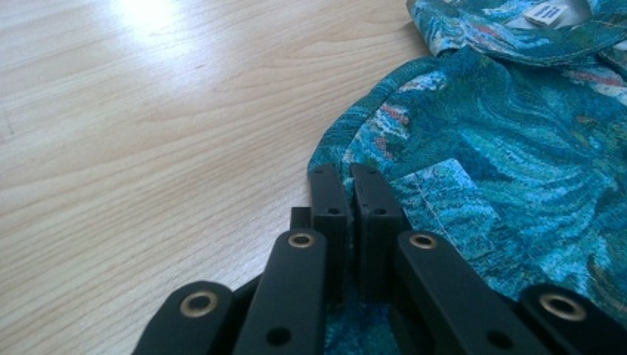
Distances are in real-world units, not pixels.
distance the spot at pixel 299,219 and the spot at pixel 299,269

Roughly 26 mm.

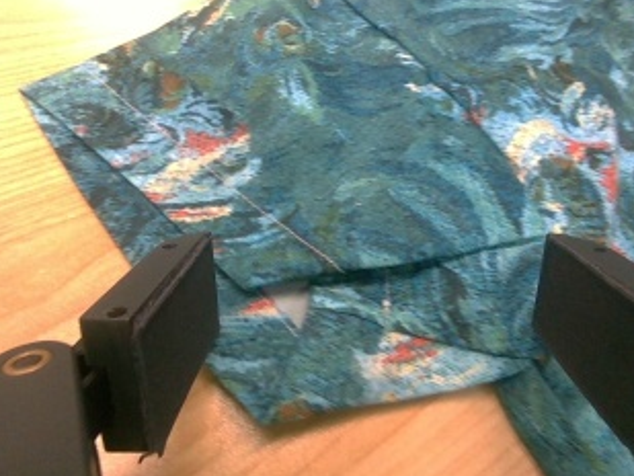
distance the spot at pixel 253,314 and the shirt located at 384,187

Roughly 55 mm.

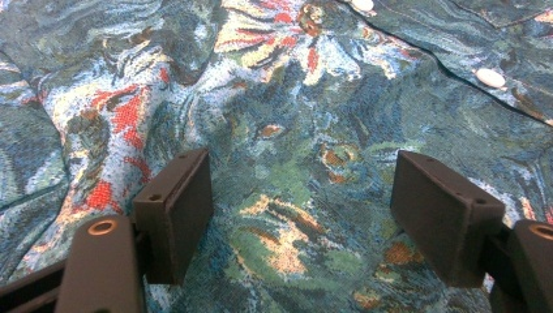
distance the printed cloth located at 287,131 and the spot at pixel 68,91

Roughly 101 mm.

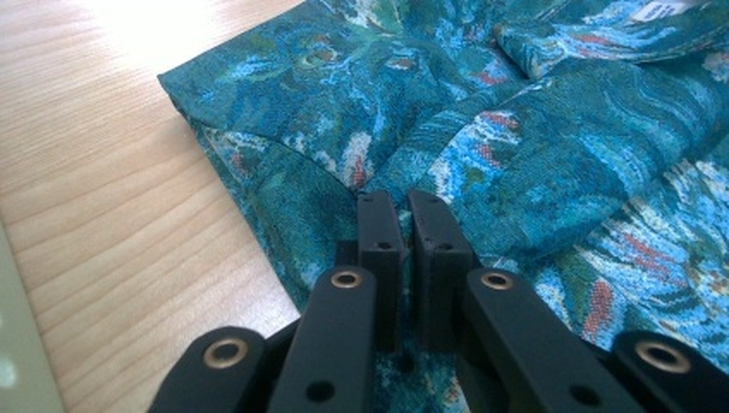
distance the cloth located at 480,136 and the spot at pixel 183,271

Roughly 102 mm.

